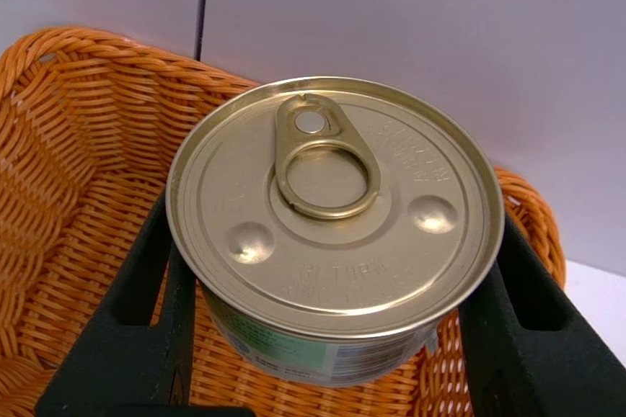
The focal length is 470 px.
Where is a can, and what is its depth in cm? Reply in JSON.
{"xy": [334, 196], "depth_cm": 9.6}
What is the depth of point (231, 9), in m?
0.209
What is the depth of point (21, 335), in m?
0.242
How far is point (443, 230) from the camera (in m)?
0.093
